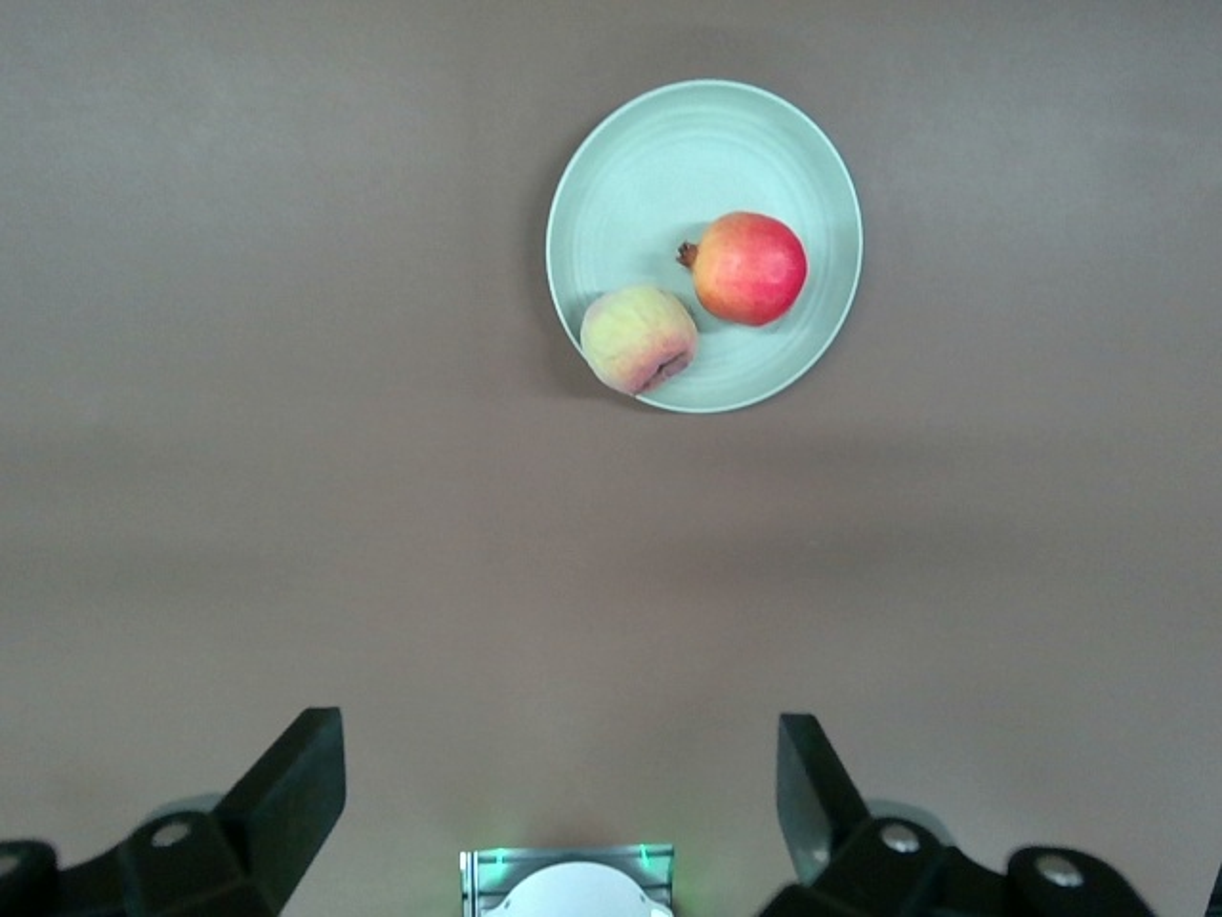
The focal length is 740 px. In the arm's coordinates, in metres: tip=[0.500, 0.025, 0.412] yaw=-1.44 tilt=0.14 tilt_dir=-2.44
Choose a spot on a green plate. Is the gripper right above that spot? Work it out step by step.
Green plate: at (669, 172)
Going straight down, the gripper lands at: (554, 413)
Gap right in the picture ≈ 0.085 m
Gap up in the picture ≈ 0.172 m
Picture right, in the arm's axes = (cos(yaw), sin(yaw)) = (cos(-1.44), sin(-1.44)) = (0.130, -0.991)
Picture up, in the arm's axes = (-sin(yaw), cos(yaw)) = (0.991, 0.130)
Move = gap right · picture right + gap up · picture up = 0.085 · (0.130, -0.991) + 0.172 · (0.991, 0.130) = (0.182, -0.062) m
Target = tip + move = (0.500, 0.025) + (0.182, -0.062) = (0.682, -0.037) m
Length of the move = √(0.182² + (-0.062)²) = 0.192 m
Lined up (within 0.02 m)? 0.192 ≥ 0.02, so no
